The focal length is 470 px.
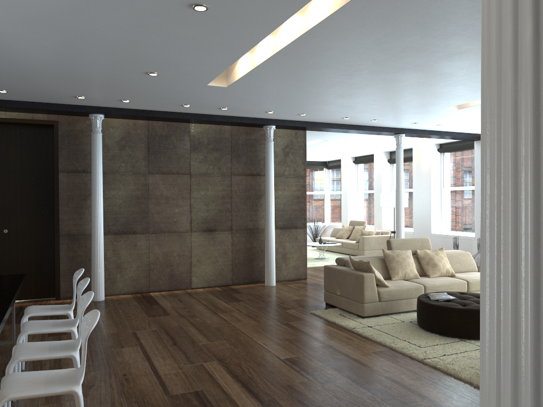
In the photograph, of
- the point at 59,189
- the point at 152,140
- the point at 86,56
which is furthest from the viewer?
the point at 152,140

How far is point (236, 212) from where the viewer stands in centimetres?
855

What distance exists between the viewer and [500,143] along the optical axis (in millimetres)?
501

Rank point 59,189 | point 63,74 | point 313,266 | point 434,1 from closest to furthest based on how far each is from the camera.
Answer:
point 434,1 → point 63,74 → point 59,189 → point 313,266

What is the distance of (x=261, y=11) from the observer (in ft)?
11.9

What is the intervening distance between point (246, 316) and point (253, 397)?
2596mm

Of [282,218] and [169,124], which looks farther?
[282,218]

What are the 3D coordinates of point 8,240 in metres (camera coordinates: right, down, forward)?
(-4.07, 0.58, 7.27)

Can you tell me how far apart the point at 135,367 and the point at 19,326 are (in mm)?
2364

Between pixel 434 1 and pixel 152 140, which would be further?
pixel 152 140

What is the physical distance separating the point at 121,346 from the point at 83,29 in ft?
10.3

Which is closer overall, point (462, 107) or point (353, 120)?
point (462, 107)

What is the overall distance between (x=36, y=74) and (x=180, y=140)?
298 centimetres

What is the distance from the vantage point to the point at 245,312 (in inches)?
254

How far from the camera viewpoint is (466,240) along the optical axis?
11.1m

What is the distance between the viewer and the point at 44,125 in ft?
24.4

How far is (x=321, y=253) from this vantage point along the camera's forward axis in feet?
40.4

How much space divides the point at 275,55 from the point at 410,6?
61.2 inches

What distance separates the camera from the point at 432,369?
4244 mm

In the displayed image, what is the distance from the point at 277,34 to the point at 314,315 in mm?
3617

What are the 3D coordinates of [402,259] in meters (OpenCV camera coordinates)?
(1.89, 0.81, 6.81)

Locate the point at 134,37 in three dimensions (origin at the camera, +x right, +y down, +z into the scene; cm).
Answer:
(-122, -148, 418)

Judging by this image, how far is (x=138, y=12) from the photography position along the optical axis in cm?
363
